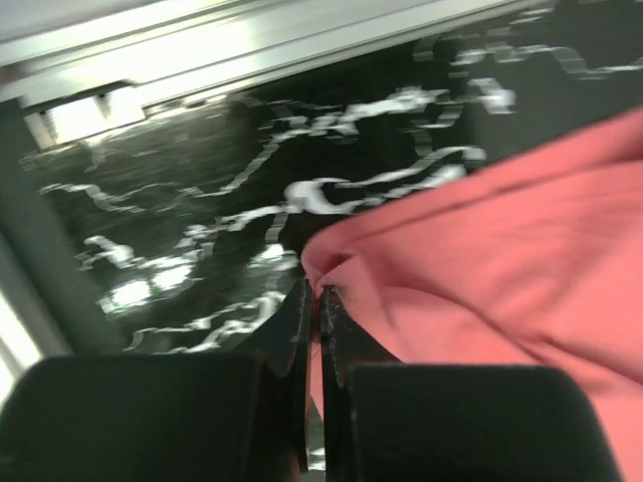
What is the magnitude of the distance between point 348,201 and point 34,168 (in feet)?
0.496

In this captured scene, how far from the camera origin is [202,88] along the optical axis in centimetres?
18.2

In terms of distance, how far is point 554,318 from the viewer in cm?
23.5

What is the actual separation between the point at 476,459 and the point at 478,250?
0.207 m

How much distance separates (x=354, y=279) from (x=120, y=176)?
0.420 ft

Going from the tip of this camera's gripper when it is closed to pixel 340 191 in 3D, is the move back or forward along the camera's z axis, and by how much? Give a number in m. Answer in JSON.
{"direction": "forward", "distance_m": 0.056}

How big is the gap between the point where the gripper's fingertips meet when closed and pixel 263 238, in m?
0.069

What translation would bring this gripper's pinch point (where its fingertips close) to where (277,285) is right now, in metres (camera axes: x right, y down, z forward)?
(-0.023, 0.003, 0.068)

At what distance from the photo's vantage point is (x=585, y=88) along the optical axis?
208 mm

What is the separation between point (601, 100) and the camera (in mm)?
212

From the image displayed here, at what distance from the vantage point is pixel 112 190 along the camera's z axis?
189 millimetres

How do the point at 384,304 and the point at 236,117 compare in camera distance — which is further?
the point at 384,304

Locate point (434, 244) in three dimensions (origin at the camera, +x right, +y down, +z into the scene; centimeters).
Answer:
(6.2, 0.0, 21.7)

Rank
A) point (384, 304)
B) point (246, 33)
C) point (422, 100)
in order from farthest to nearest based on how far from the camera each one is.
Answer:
point (384, 304), point (422, 100), point (246, 33)

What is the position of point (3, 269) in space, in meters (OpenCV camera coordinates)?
(-0.160, 0.012, 0.194)

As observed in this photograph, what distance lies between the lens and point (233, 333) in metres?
0.222

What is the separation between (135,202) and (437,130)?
6.21 inches

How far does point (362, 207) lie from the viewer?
21.0 centimetres

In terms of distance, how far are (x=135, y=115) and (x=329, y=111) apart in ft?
0.299

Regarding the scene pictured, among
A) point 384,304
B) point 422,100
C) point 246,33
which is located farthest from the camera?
point 384,304

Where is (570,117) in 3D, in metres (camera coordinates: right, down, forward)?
(0.135, -0.069, 0.212)

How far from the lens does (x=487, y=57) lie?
0.641 ft

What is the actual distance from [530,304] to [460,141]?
107mm

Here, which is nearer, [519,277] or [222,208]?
[222,208]

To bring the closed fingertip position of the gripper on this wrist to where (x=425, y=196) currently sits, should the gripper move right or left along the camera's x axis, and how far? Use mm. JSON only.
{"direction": "right", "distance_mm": 57}

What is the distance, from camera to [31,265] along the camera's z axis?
19.6 centimetres
